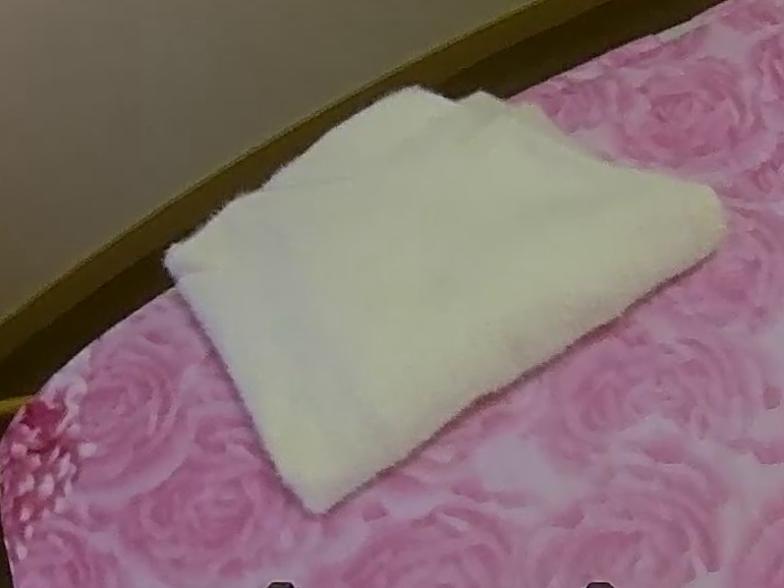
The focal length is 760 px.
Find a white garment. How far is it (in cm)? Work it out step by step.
Location: (442, 245)
Edge pixels: (235, 382), (583, 150)
Size in the image = sqrt((583 - 235)**2 + (382 - 150)**2) = 418 px
Physical size ~ 29.4 cm
Depth = focal length * physical size / size in the image = 760 * 29.4 / 418 = 53.5 cm
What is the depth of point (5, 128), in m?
1.12
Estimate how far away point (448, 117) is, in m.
0.56
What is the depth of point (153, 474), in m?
0.52
